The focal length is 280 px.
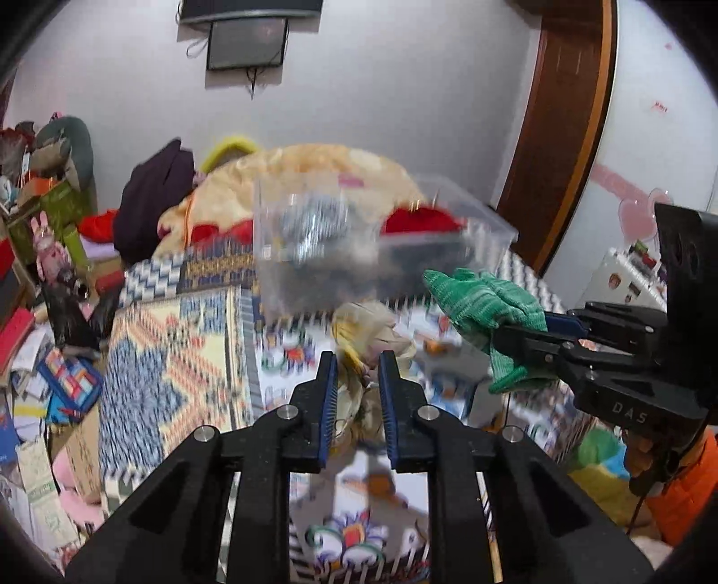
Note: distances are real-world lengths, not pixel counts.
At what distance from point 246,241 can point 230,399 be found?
32.6 centimetres

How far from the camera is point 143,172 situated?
0.636 m

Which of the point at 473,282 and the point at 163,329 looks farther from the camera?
the point at 163,329

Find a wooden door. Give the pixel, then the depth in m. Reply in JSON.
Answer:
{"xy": [560, 121], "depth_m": 1.371}

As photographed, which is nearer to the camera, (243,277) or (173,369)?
(173,369)

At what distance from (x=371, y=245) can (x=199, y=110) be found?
151.7cm

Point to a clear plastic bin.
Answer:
(488, 229)

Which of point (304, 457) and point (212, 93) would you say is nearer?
point (304, 457)

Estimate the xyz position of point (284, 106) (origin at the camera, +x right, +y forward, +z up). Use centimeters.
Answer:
(-41.4, 123.8, 100.9)

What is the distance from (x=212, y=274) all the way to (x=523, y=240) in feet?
7.831

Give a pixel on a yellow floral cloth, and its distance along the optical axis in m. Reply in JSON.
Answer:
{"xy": [372, 332], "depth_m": 0.125}

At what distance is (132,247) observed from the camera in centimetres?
58.8

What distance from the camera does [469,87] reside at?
1474 mm

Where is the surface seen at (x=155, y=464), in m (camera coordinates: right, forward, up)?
(-0.140, 0.121, -0.120)

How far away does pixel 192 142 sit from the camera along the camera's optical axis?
115.1cm

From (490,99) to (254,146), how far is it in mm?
1759

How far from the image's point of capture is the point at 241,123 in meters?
1.208

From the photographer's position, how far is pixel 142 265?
0.268 meters

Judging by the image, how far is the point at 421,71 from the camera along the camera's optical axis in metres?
1.317

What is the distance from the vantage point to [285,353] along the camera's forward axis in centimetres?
21.2
